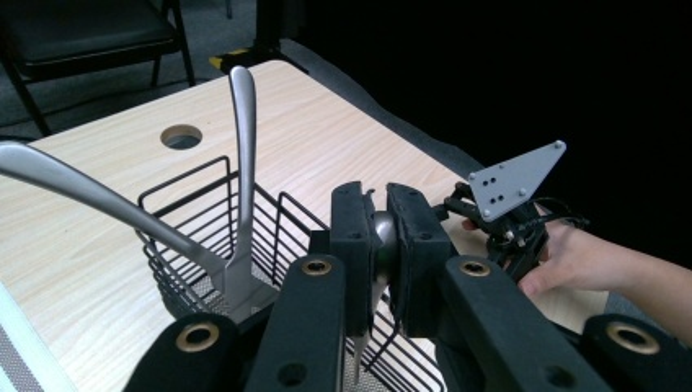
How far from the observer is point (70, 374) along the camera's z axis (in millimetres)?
264

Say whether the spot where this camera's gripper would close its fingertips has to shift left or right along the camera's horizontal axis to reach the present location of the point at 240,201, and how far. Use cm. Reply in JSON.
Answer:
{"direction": "left", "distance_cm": 8.2}

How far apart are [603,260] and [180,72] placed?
5.410ft

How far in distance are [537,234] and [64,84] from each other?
1.689m

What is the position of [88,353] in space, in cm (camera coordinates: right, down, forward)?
(-20.1, 12.3, 27.5)

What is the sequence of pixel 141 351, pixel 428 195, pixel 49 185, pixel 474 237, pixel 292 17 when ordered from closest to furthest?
1. pixel 49 185
2. pixel 141 351
3. pixel 474 237
4. pixel 428 195
5. pixel 292 17

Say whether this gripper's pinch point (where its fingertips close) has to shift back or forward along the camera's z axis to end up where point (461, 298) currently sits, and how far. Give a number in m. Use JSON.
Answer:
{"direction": "back", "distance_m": 0.049}

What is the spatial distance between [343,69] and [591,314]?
1.338 m

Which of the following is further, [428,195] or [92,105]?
[92,105]

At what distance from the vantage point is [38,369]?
0.859 feet

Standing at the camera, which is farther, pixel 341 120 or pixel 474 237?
pixel 341 120

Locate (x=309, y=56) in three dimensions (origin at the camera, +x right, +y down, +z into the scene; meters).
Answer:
(-0.163, -0.616, 1.558)

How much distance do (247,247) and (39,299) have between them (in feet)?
0.653

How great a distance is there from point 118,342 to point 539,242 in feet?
1.226

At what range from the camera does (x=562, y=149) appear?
288mm

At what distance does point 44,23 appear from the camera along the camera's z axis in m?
0.881

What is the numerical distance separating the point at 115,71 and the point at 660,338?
1801 mm

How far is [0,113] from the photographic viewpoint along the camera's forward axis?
1.212 meters

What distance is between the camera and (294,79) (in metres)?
0.583

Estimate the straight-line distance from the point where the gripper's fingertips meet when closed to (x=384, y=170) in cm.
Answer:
37.0

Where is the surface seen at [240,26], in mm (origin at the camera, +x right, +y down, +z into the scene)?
(-572, -918, 1911)

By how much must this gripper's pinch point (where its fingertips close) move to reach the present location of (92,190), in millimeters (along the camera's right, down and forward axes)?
(-146, -11, 75)

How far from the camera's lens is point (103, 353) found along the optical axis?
0.908ft

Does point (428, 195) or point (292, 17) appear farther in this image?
point (292, 17)

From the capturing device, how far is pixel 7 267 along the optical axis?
11.99 inches

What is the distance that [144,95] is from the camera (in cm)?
139.1

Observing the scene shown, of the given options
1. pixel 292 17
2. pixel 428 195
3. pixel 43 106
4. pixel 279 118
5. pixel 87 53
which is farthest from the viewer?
pixel 292 17
